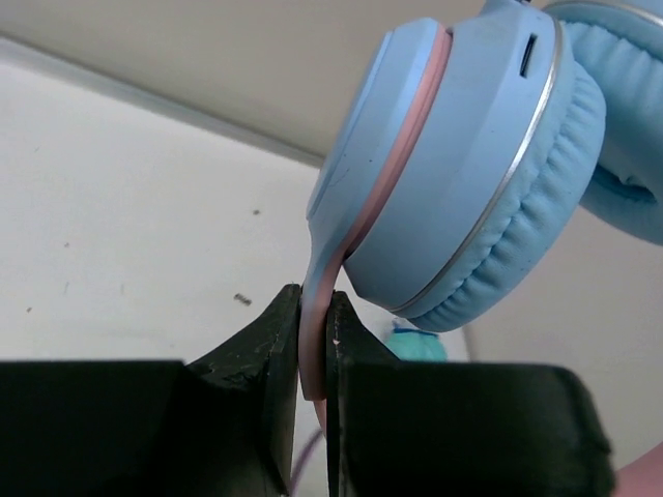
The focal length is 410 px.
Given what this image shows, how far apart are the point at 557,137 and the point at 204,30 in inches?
25.44

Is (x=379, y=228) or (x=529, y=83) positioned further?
(x=379, y=228)

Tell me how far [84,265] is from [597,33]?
58.0 cm

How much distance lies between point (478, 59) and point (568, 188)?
0.035 meters

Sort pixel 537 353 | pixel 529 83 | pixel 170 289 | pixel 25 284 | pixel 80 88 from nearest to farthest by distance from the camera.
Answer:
pixel 529 83
pixel 25 284
pixel 170 289
pixel 80 88
pixel 537 353

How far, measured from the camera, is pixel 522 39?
0.084 m

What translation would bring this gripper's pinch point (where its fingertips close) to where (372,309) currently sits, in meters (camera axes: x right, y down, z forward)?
(0.086, 0.095, 0.649)

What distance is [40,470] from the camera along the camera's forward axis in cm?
3.0

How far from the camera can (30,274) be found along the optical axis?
484mm

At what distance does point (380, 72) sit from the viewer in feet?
0.330

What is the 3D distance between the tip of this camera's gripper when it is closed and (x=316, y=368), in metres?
0.031

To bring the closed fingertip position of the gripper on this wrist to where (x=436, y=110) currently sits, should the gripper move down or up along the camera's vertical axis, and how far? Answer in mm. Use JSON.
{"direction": "up", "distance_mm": 49}

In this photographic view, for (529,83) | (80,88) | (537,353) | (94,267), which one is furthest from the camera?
(537,353)

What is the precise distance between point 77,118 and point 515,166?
2.242 feet

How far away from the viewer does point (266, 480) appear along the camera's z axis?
8.2 cm

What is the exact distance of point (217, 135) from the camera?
74.1cm

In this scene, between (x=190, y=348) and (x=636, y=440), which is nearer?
(x=190, y=348)

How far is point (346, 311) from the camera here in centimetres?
11.9

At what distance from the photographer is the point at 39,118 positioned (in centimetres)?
56.4

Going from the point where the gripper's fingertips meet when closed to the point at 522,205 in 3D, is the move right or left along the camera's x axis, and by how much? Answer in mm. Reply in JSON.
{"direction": "right", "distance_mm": 47}

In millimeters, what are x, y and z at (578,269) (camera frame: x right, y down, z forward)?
(473, 33, 773)

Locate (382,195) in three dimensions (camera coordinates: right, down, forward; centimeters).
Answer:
(1.2, -1.4, 9.8)

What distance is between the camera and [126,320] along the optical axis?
52.8 cm

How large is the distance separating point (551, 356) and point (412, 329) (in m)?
0.288

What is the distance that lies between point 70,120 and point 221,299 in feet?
1.120

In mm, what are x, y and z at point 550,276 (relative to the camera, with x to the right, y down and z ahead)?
(442, 50, 816)

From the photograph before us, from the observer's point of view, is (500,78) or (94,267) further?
(94,267)
